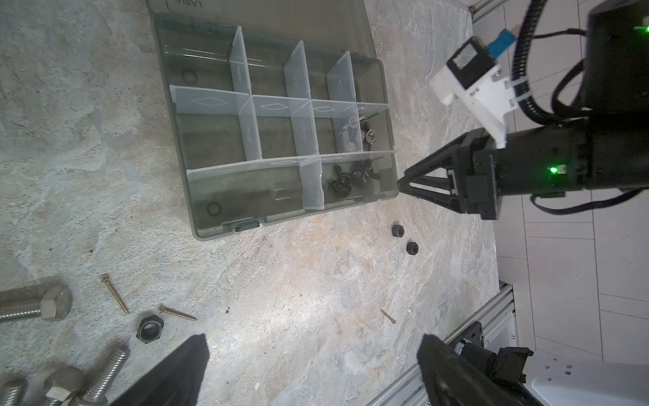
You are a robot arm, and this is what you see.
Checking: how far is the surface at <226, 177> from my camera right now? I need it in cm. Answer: The depth is 27.7 centimeters.
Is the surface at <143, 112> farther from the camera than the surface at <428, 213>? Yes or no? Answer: no
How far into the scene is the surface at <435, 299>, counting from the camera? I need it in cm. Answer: 49.2 centimeters.
